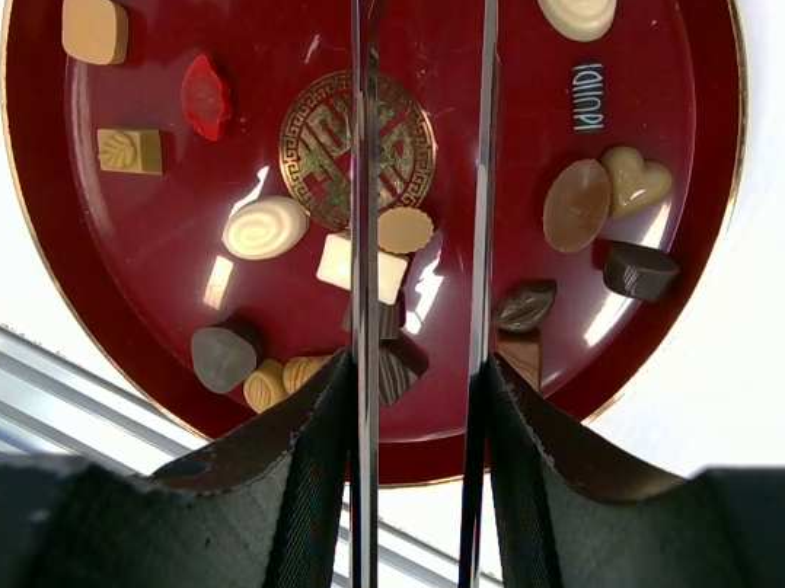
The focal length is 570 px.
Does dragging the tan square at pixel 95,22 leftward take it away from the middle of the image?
yes

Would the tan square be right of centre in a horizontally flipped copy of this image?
yes

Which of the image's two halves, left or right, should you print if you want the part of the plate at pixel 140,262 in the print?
left

